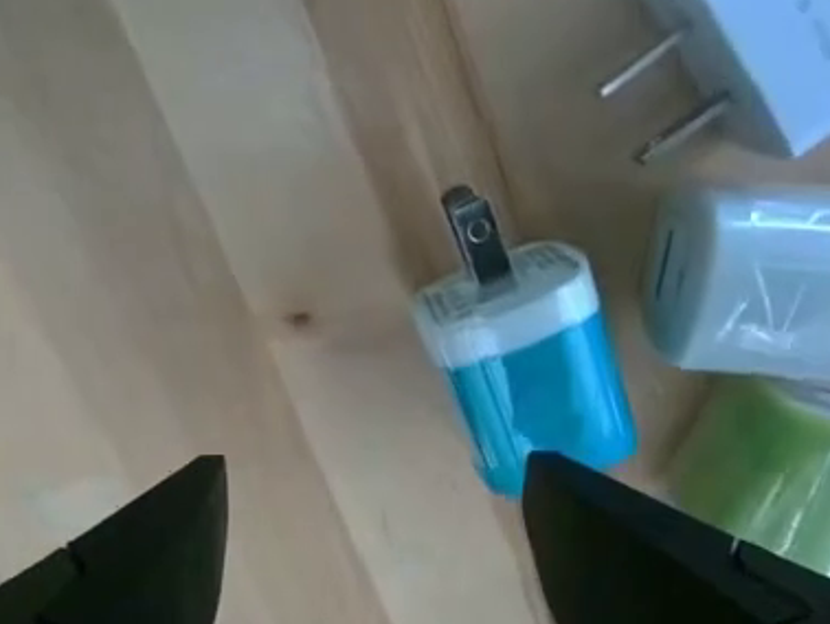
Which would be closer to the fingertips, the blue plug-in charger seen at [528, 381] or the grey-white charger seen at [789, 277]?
blue plug-in charger

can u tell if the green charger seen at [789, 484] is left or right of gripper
right

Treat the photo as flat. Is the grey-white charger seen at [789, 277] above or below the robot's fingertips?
above

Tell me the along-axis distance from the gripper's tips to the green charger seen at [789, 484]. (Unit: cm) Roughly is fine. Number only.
1

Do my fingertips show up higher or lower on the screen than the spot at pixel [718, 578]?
higher

